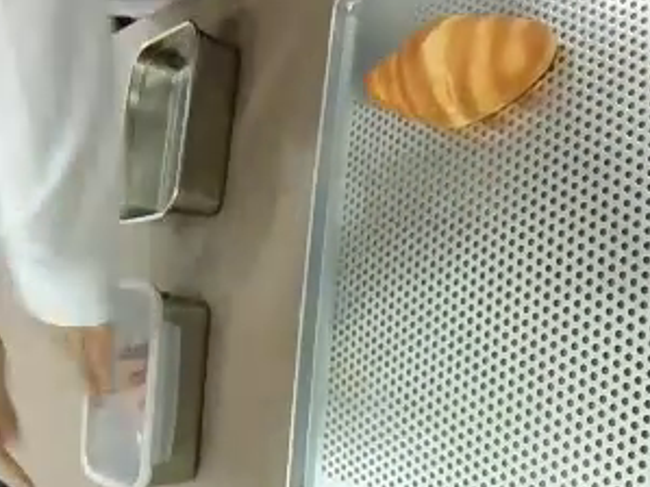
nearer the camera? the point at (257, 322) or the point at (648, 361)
the point at (648, 361)
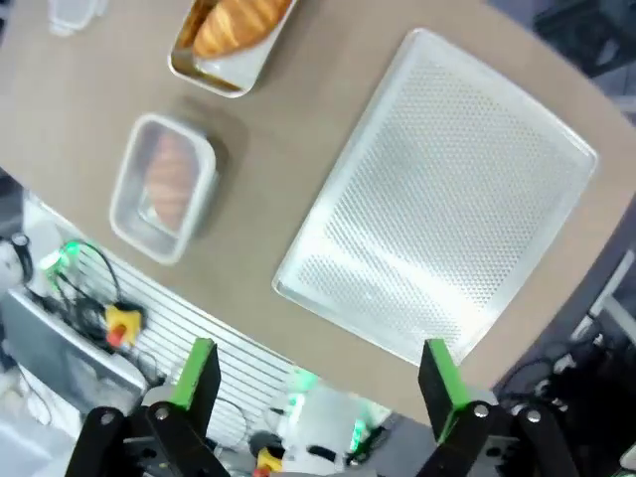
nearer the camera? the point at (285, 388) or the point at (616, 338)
the point at (285, 388)
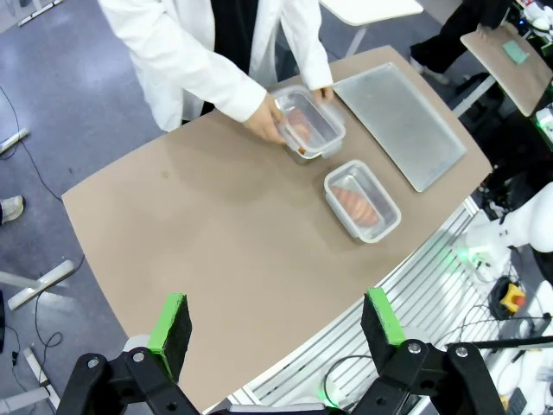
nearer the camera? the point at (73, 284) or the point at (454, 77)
the point at (73, 284)
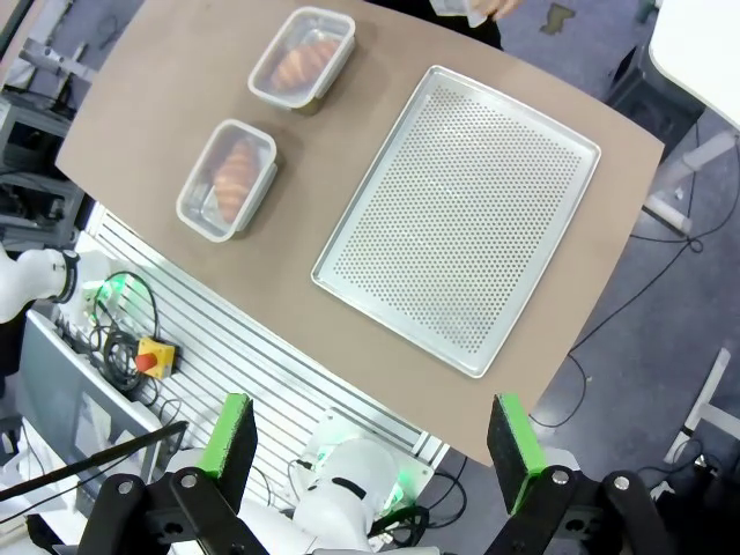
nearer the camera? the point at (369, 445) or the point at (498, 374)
the point at (498, 374)
